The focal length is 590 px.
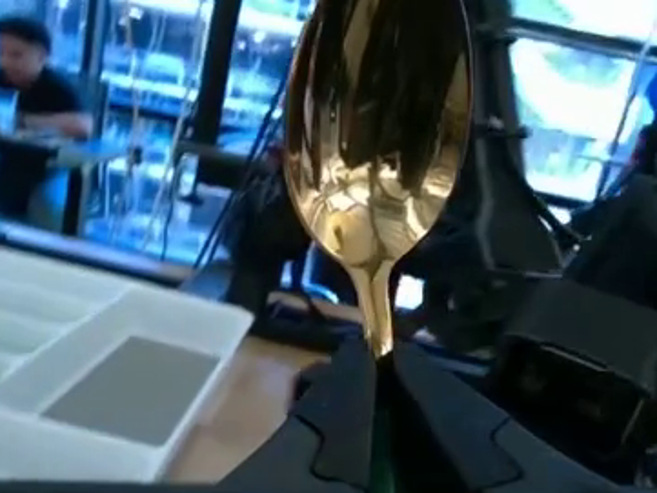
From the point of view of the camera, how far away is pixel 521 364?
0.658ft

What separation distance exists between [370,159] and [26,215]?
2548mm

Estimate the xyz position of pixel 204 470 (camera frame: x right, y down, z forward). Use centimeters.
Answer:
(-8.4, 15.2, 39.1)

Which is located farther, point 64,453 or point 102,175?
point 102,175

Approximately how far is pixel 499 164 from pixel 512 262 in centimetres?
6.3

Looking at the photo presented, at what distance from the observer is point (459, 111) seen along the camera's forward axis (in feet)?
0.364

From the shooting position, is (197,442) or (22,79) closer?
(197,442)

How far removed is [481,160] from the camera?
1.120ft

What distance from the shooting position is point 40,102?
7.914 ft

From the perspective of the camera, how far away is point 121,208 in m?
2.574

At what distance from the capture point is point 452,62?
0.110 meters

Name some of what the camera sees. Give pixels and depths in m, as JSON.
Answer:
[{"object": "spoon", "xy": [375, 122], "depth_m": 0.114}]

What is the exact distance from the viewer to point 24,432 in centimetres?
31.8

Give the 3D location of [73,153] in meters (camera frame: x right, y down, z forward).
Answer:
(-0.899, -0.326, 2.050)

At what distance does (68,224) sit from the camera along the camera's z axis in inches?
90.82

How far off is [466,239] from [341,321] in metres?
0.378

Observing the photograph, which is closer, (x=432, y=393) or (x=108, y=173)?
(x=432, y=393)

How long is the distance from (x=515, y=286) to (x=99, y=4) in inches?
127.66
